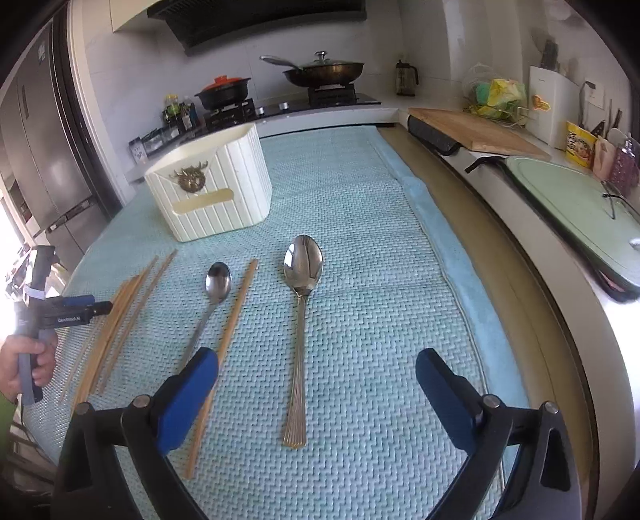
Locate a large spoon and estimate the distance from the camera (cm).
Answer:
(302, 264), 24.5 cm

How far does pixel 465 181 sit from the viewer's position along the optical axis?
35.1cm

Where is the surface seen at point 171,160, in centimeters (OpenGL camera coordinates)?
(-24.1, 19.5, -32.6)

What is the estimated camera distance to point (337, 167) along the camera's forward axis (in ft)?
1.44

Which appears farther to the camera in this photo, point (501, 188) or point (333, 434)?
point (501, 188)

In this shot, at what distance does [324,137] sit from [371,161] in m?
0.23

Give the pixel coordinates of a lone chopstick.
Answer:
[236, 319]

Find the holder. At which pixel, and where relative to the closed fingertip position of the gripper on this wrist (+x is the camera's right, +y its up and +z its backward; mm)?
(215, 193), offset (-134, 147, -163)

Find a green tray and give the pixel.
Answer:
(571, 200)

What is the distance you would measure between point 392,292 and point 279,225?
180 millimetres

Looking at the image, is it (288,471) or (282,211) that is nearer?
(288,471)

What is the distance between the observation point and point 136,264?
0.33m

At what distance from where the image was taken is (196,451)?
0.14 metres

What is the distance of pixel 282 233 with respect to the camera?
1.023 feet

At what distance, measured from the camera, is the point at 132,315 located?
254 millimetres

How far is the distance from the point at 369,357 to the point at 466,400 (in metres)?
0.12

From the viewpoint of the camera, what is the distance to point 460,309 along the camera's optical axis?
200 millimetres

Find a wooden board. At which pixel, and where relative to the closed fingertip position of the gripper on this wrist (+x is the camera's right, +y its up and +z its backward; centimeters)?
(479, 132), offset (30.6, 30.7, -19.6)

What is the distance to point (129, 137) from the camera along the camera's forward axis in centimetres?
68.4

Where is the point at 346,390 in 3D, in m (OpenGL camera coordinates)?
(0.023, -0.086, -0.171)

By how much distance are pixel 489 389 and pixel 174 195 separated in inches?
16.18

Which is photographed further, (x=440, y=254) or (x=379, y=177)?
(x=379, y=177)

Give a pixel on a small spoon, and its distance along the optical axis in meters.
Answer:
[218,281], 0.244 meters
